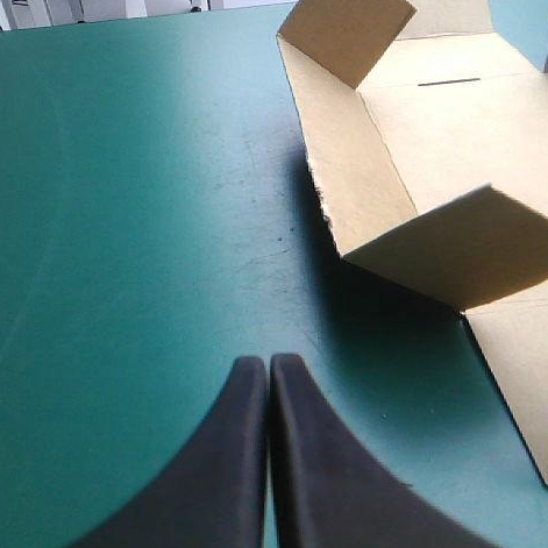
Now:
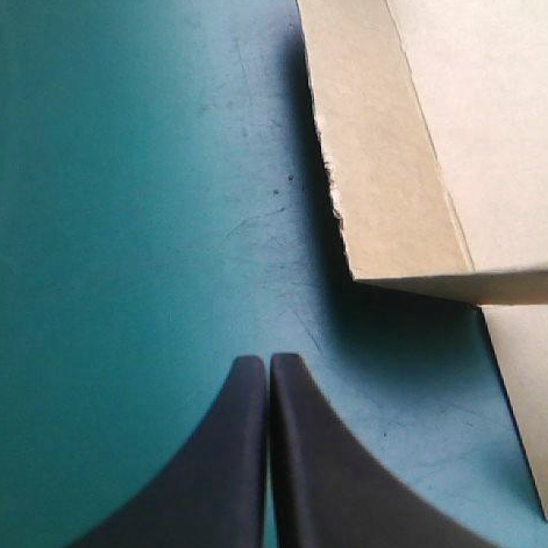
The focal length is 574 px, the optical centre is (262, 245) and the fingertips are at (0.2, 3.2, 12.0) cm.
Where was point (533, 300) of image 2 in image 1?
[503, 288]
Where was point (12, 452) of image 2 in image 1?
[32, 440]
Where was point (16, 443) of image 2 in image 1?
[37, 433]
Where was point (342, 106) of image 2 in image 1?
[329, 155]
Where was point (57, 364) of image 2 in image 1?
[81, 369]
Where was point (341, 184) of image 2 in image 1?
[330, 201]
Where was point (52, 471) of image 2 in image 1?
[68, 459]
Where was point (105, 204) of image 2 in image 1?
[134, 250]
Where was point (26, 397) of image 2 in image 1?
[50, 395]
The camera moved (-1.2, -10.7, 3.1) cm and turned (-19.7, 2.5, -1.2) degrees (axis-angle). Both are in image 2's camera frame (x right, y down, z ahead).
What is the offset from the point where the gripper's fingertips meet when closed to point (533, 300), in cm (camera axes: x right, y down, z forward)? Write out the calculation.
Match in image 1: (503, 288)
Lens distortion: small
With the camera's turn undone = (503, 288) rotated by (19.7, -2.5, 1.2) degrees = (482, 93)
Shift in y = 93 − 300 = -207 px
Pixels from centre = 93 − 245 = -152 px
Depth = (focal length × move down − pixels from centre × move ahead) ÷ shift = (574 × (-10.7) − (-152) × 3.1) ÷ (-207) = (-6141.8 − (-471.2)) ÷ (-207) = -5670.6 ÷ (-207) = 27.4 cm
Right of the camera = (x − centre x) × depth ÷ focal length = (533 − 262) × 27.4 ÷ 574 = 12.9 cm
Down from the camera = (y − centre y) × depth ÷ focal length = (300 − 245) × 27.4 ÷ 574 = 2.6 cm
From the fingertips = (right, down, depth) − fingertips = (12.9, 2.6, 27.4) − (0.2, 3.2, 12.0) = (12.7, -0.6, 15.4) cm
Is that point where the fingertips would close? no
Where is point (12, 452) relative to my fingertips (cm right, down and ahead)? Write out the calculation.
Match in image 1: (32, 440)
Lens distortion: small
With the camera's turn undone = (32, 440) rotated by (19.7, -2.5, 1.2) degrees = (13, 232)
Shift in y = 232 − 452 = -220 px
Pixels from centre = 232 − 245 = -13 px
Depth = (focal length × move down − pixels from centre × move ahead) ÷ shift = (574 × (-10.7) − (-13) × 3.1) ÷ (-220) = (-6141.8 − (-40.3)) ÷ (-220) = -6101.5 ÷ (-220) = 27.7 cm
Right of the camera ≈ -11.9 cm
Down from the camera ≈ 9.8 cm
From the fingertips = (right, down, depth) − fingertips = (-11.9, 9.8, 27.7) − (0.2, 3.2, 12.0) = (-12.1, 6.6, 15.7) cm
Is that point where the fingertips would close? no
